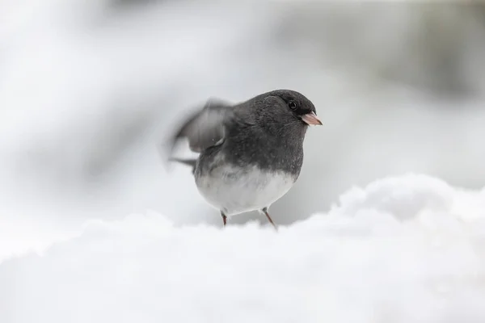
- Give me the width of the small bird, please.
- 71 mm.
